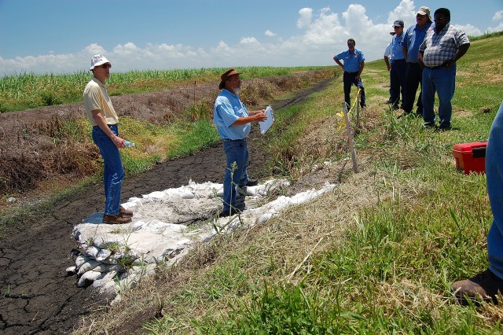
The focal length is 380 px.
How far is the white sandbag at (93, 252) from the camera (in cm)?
418.0
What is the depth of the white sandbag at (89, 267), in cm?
415.6
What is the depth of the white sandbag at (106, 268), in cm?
410.9
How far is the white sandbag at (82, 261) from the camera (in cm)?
426.6
